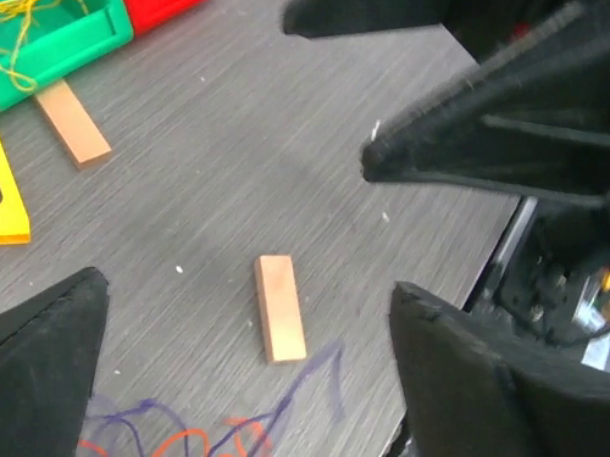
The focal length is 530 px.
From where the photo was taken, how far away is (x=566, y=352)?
0.47 metres

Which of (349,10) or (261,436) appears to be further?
(261,436)

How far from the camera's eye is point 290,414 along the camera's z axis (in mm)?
355

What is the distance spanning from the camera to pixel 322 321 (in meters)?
0.39

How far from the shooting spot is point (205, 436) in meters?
0.33

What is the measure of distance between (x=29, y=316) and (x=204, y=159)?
31.8cm

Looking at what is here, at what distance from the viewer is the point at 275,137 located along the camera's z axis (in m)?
0.45

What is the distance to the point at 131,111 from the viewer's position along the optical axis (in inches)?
15.75

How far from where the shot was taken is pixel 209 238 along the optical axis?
0.38 m

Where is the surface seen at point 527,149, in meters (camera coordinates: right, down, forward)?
(0.069, -0.025, 0.171)

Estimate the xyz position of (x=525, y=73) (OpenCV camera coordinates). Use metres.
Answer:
(0.059, -0.042, 0.146)

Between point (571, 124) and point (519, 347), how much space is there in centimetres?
9.5

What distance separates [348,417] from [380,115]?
28.0 cm

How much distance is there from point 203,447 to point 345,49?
39.2 cm

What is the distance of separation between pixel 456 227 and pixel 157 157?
27.1 centimetres

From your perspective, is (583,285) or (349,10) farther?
(583,285)

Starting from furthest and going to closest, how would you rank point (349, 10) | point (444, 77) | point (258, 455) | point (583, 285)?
point (444, 77) > point (583, 285) > point (258, 455) > point (349, 10)

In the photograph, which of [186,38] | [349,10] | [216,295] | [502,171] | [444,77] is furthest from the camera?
[444,77]

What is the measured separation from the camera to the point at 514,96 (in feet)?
0.50

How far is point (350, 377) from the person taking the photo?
38.5 centimetres

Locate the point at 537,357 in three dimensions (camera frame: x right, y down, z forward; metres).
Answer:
(0.038, 0.021, 0.090)

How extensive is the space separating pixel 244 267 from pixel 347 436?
0.14 metres

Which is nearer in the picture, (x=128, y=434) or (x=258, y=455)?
(x=128, y=434)
